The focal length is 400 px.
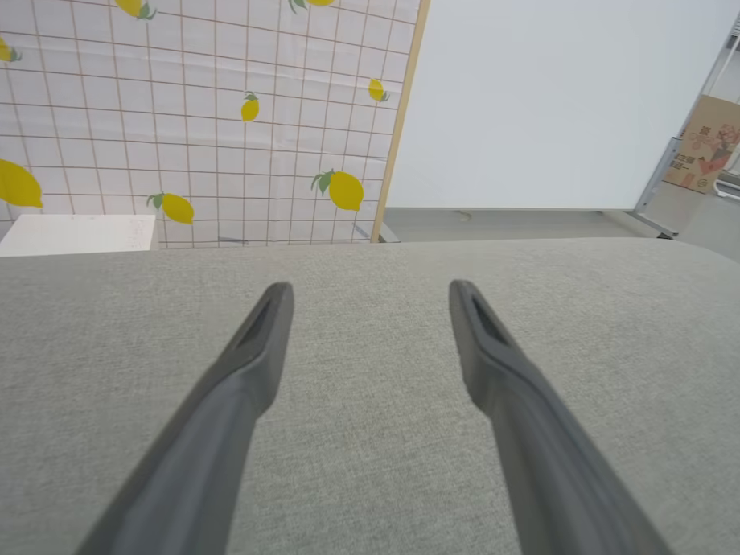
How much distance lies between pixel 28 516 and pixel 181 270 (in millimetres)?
168

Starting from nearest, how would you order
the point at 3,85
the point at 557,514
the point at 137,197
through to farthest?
1. the point at 557,514
2. the point at 3,85
3. the point at 137,197

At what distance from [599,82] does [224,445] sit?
54.50 inches

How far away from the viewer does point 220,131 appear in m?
0.686

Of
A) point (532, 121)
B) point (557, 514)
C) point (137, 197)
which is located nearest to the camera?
point (557, 514)

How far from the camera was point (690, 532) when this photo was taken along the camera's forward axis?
6.92 inches

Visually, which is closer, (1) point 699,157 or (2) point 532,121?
(2) point 532,121

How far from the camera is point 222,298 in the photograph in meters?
0.253

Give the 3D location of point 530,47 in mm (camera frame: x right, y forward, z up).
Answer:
(406, 978, 584)

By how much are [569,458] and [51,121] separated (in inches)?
31.53

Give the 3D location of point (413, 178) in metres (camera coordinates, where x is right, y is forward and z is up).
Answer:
(0.121, 1.085, 0.275)

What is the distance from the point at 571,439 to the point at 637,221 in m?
1.781

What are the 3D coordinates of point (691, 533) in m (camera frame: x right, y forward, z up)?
(0.144, 0.175, -0.115)

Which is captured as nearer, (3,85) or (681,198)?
(3,85)

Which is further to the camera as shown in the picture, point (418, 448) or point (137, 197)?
point (137, 197)

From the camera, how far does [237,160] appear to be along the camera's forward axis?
0.726 meters

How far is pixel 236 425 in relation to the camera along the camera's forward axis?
0.074 meters

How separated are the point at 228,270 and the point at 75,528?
0.177m

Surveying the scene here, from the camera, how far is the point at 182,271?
272 millimetres

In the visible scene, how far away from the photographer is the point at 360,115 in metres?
0.758

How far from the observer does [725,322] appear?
0.344 metres

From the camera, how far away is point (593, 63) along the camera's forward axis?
1073 millimetres

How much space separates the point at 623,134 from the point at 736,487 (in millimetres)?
1374
